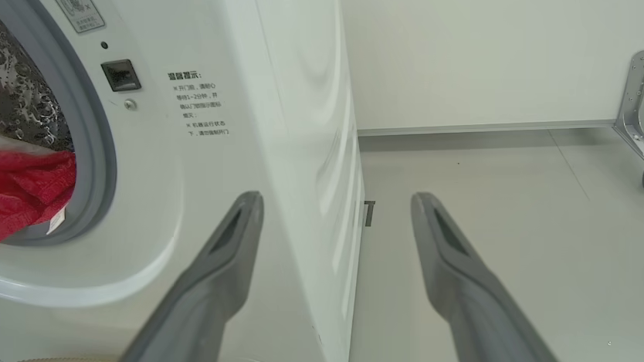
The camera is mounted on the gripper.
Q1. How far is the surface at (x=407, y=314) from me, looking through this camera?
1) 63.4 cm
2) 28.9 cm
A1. 1

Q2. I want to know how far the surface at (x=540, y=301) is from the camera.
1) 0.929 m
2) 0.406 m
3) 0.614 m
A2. 3

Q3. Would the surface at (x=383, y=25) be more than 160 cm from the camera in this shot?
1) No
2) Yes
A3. 1

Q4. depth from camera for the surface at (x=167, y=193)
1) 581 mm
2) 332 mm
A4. 2

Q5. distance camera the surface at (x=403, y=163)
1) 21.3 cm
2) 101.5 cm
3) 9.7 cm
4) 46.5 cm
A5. 2

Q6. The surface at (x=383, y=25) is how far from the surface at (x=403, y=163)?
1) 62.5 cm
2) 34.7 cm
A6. 2

